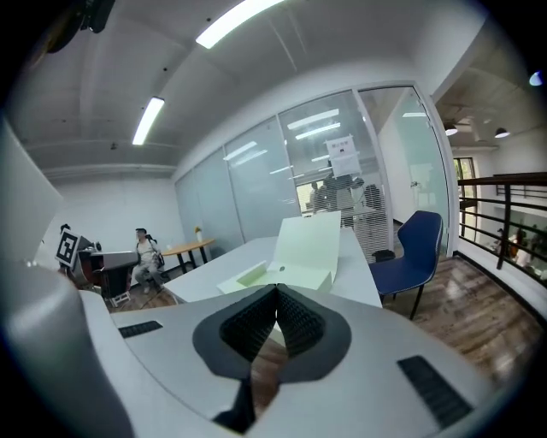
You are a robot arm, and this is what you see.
[request] If I drew a straight line from the box seen at (300, 252) to point (254, 139), how long would it be?
(1) 1.90 metres (2) 3.09 metres
[reply] (1) 1.90 metres
[request] Which is nearer to us in this shot, the box seen at (300, 252) or point (215, 202)?
(1) point (215, 202) (2) the box seen at (300, 252)
[reply] (2) the box seen at (300, 252)
[request] So how far away from us is point (379, 292) in this picture?
(1) 0.31 metres (2) 0.61 metres
[reply] (2) 0.61 metres
[request] From this vantage point, how far off is point (265, 278)?
(1) 0.52 metres (2) 0.37 metres
[reply] (1) 0.52 metres
